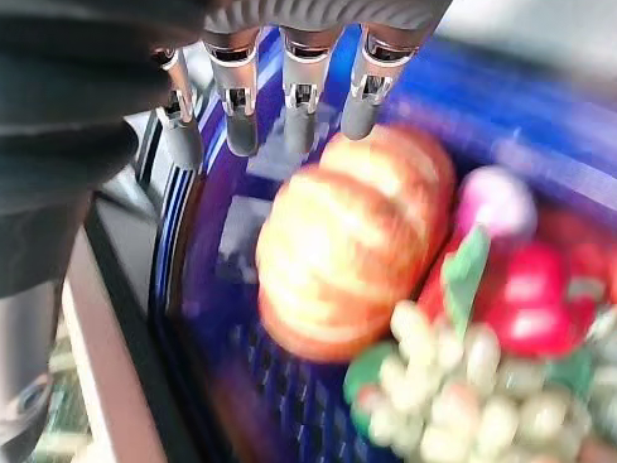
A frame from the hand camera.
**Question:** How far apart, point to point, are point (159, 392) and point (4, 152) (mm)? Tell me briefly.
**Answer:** Just about 306 millimeters.

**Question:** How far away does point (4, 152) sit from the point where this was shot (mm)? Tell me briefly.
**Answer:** It's about 45 millimeters away.

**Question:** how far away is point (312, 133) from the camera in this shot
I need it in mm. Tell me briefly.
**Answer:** 169 millimeters from the camera.

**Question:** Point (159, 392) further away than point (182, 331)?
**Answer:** No.

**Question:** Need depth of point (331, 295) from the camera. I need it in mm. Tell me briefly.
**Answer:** Maybe 315 millimeters.

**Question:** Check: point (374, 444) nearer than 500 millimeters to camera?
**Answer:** Yes.

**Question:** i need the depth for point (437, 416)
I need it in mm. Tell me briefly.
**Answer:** Depth: 290 millimeters.

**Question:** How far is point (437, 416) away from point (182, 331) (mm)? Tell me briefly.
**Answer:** It comes to 232 millimeters.

